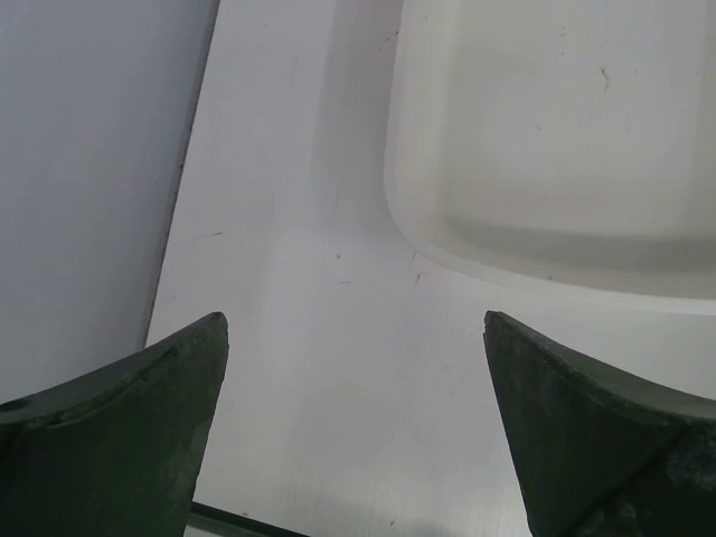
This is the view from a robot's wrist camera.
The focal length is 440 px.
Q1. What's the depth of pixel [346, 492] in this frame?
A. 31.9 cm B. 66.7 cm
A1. A

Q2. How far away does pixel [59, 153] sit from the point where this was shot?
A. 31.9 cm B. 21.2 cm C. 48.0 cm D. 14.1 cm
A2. A

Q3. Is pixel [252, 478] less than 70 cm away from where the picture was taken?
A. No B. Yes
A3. B

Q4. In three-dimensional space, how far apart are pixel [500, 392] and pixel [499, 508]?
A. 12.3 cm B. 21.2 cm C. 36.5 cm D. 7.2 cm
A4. B

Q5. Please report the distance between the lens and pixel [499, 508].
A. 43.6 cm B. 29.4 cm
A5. B

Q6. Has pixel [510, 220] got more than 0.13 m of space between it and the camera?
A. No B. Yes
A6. B

